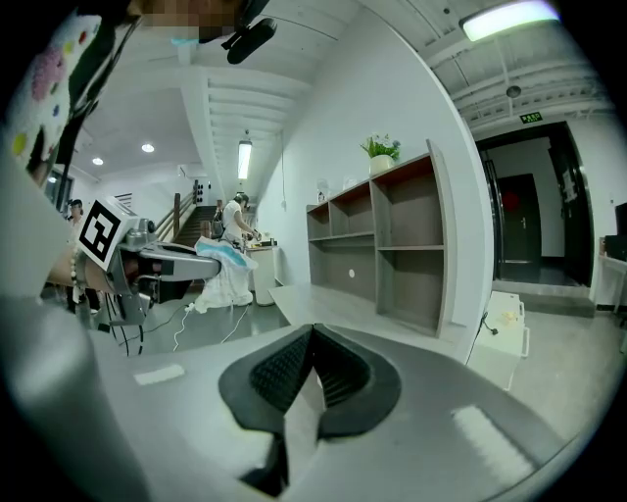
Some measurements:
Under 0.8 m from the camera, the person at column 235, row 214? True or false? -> false
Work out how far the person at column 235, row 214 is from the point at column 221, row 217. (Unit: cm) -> Looks like 21.7 cm.
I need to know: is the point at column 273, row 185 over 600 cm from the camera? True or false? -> false
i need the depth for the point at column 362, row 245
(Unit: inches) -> Looks like 30.8 in.
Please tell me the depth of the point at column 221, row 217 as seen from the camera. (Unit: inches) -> About 65.6 in.
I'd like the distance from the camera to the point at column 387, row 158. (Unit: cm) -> 48.8 cm from the camera.
